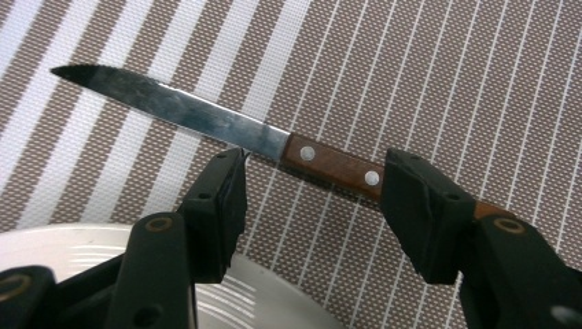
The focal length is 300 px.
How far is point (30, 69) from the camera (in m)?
0.128
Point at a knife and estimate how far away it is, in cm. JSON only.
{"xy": [168, 104], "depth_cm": 12.6}
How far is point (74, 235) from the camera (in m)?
0.088
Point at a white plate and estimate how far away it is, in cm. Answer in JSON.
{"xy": [255, 300], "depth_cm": 8.8}
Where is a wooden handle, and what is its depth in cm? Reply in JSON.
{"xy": [320, 161], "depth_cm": 12.0}
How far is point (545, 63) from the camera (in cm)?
13.9
